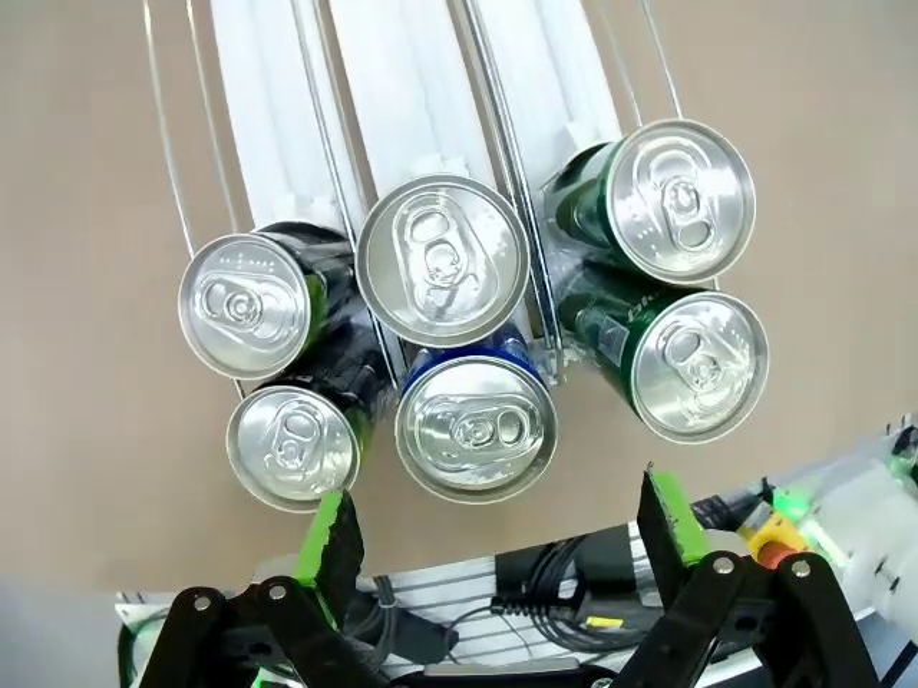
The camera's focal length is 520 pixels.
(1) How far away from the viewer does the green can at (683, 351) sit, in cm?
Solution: Around 15.4 centimetres.
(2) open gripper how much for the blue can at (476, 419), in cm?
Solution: Around 5.0 centimetres.
